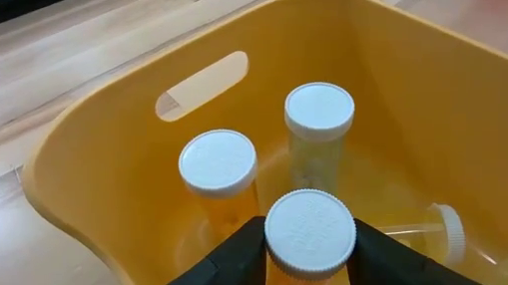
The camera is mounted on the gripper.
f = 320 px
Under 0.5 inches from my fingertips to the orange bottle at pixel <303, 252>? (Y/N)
N

